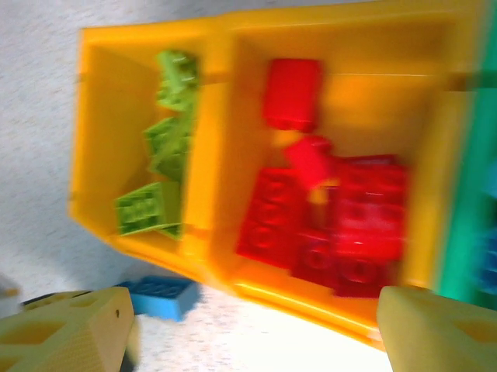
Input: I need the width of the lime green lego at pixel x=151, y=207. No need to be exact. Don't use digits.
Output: Three centimetres.
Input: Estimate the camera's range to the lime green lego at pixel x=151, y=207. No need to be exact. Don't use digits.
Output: Twenty-three centimetres.
